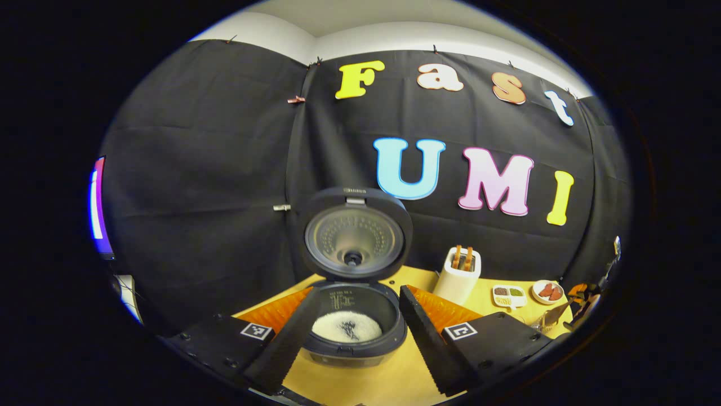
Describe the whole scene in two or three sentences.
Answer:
Through a round fisheye view, two gripper fingers with orange inner sides and square markers point toward an open dark rice cooker with white contents on a light wooden table. To the right are a white container holding brown utensils, a divided dish and a small bowl with reddish contents. Behind the table hangs a black curtain with colorful letters spelling "Fast UMI".
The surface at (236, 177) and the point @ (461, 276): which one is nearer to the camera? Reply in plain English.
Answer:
Should be the point @ (461, 276).
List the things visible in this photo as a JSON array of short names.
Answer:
["rice cooker with open lid", "gripper fingers", "square black-and-white markers", "white container holding brown utensils", "divided dish", "small round bowl with reddish contents", "light wooden table", "black curtain", "colorful letters", "clips"]
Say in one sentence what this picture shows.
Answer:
A two-fingered gripper is in front of an open rice cooker on a light wooden table, with a black curtain bearing colorful letters behind it.
